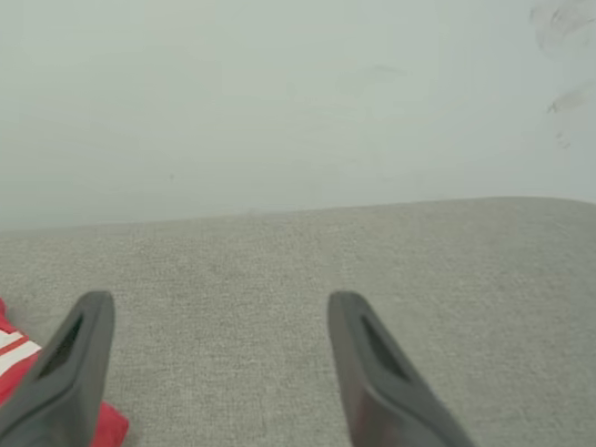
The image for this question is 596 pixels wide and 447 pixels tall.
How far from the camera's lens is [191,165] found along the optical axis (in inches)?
24.18

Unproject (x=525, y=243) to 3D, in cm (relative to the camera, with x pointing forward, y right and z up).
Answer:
(42.5, 16.4, -1.6)

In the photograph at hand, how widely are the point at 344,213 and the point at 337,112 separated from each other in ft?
0.581

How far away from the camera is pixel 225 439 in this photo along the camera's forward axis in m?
0.249

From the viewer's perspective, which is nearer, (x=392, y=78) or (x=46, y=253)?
(x=46, y=253)

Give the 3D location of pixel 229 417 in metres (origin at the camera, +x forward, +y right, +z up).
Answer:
(0.261, -0.034, -0.097)

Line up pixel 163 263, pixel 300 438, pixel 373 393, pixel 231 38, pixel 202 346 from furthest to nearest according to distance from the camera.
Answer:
pixel 231 38 → pixel 163 263 → pixel 202 346 → pixel 300 438 → pixel 373 393

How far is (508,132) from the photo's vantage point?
2.130 feet

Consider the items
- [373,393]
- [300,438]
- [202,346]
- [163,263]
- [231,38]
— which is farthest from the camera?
[231,38]

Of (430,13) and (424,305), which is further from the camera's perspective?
(430,13)

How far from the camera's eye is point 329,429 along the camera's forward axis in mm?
260

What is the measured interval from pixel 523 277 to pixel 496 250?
0.036 m

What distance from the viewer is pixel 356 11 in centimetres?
56.7

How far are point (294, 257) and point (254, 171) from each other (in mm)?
251

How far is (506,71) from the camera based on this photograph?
0.616m

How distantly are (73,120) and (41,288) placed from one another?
0.900ft

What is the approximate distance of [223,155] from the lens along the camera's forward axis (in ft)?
2.013

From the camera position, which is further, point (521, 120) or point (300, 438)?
point (521, 120)

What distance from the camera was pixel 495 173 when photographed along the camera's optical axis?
672mm

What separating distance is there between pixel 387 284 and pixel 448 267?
0.049m

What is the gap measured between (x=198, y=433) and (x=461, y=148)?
49.6 centimetres

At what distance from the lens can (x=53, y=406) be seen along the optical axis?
2.90 inches

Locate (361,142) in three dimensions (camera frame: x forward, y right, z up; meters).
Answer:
(0.630, 0.067, 0.089)
